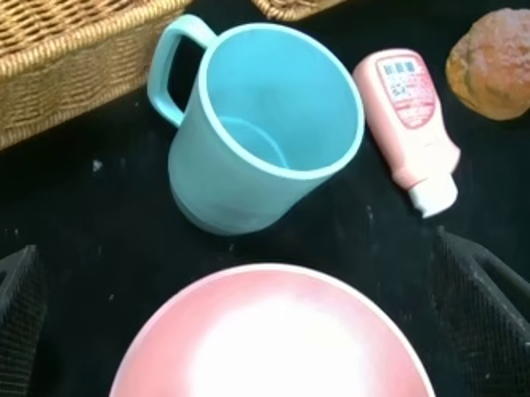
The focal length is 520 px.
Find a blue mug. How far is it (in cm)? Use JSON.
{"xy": [269, 124], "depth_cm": 29.7}
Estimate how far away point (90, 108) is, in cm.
30.4
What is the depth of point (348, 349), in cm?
25.5
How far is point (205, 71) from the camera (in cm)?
22.4
